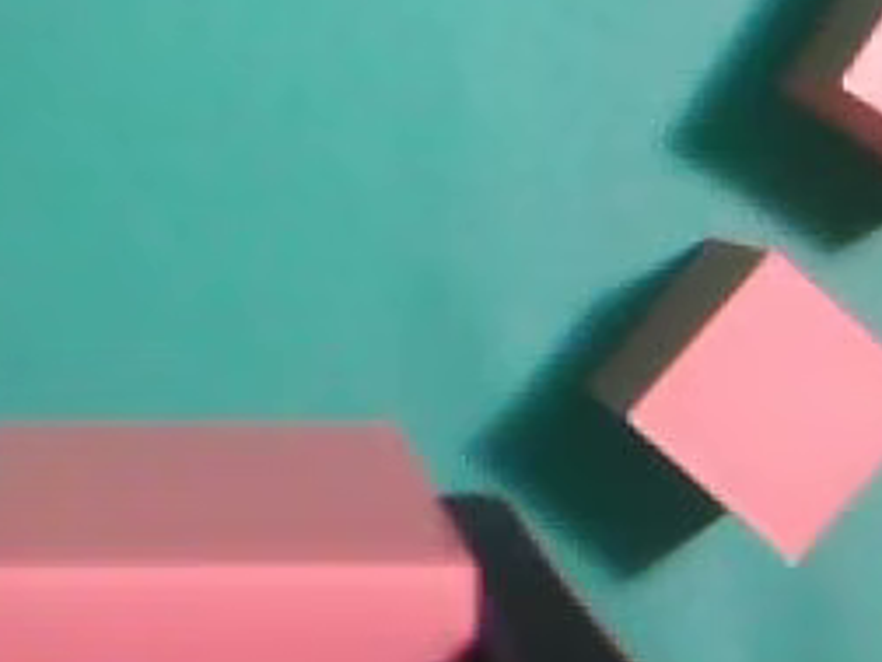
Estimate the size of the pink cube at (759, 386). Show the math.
Actual size ≈ 3.7 cm
Opposite edges: (658, 298), (869, 482)
Apparent size = √((869 − 658)² + (482 − 298)²) = 280 px
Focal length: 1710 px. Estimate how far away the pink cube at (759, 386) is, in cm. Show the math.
Depth = focal length × actual size ÷ apparent size = 1710 × 3.7 ÷ 280 = 22.6 cm
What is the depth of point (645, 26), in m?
0.260
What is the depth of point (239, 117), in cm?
26.1
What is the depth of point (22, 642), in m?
0.098
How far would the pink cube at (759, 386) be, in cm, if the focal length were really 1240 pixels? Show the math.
Depth = focal length × actual size ÷ apparent size = 1240 × 3.7 ÷ 280 = 16.4 cm
